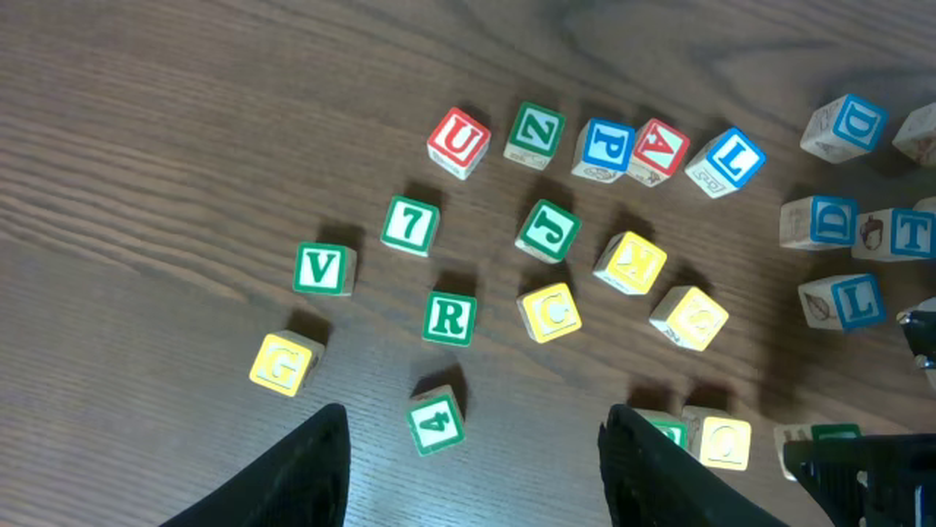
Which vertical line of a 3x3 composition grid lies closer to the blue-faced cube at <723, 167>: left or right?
right
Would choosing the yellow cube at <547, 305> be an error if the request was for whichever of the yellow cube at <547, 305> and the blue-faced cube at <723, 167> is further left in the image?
no
